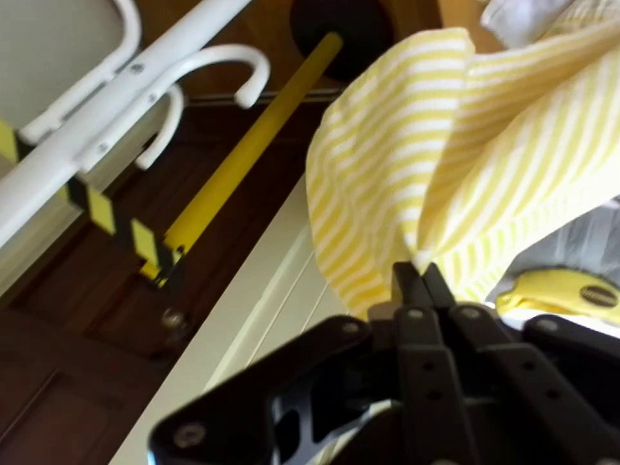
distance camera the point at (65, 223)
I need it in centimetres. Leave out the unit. 173.2
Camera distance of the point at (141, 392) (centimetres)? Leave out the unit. 111.1
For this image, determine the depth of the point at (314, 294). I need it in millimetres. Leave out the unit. 1021
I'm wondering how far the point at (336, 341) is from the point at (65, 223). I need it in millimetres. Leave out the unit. 1841
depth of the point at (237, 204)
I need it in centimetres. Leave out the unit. 147.2
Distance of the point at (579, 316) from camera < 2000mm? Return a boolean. true
